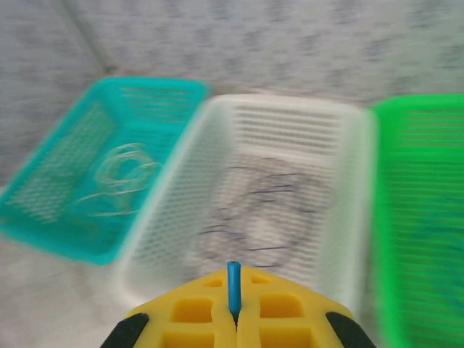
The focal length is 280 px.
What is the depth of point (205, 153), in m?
0.467
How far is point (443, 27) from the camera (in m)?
0.422
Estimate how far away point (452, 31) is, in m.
0.420
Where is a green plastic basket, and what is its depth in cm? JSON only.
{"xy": [419, 201], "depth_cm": 41.6}
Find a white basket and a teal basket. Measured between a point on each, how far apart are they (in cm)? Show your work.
White basket: at (271, 172), depth ~ 49.3 cm
Teal basket: at (71, 203), depth ~ 53.7 cm
Gap across the image ~ 38.0 cm
Depth gap = 53.7 - 49.3 = 4.4 cm
Total distance = sqrt(gap across the image**2 + depth gap**2) = sqrt(38.0**2 + 4.4**2) = 38.3 cm
